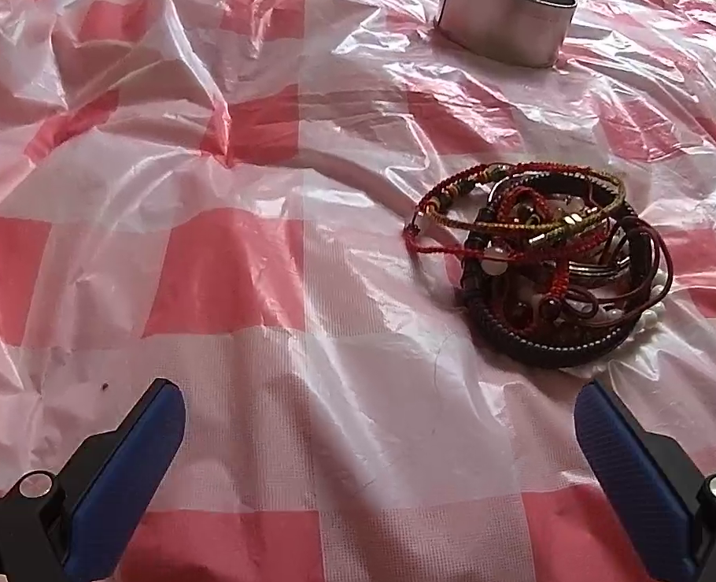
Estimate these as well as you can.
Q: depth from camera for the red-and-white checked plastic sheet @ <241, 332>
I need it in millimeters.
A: 145 mm
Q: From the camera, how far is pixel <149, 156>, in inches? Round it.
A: 8 in
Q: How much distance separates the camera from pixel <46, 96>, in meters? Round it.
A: 0.23 m
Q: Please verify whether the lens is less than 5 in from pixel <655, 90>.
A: no
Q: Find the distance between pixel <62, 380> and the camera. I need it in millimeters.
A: 139 mm
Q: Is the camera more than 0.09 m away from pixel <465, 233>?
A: yes
